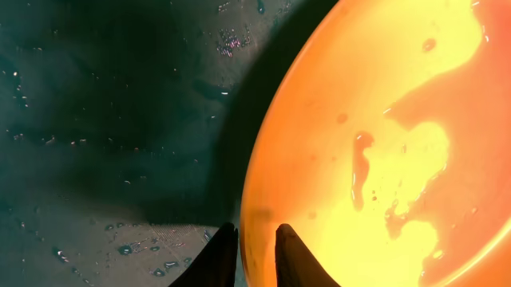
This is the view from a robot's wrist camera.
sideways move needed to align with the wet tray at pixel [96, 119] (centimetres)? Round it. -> Left by 5 centimetres
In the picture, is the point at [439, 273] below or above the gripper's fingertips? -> Below
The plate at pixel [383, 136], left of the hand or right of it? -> Right
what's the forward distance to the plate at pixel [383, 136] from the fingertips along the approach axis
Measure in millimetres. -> 35 millimetres
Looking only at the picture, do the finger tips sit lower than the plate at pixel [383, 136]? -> Yes
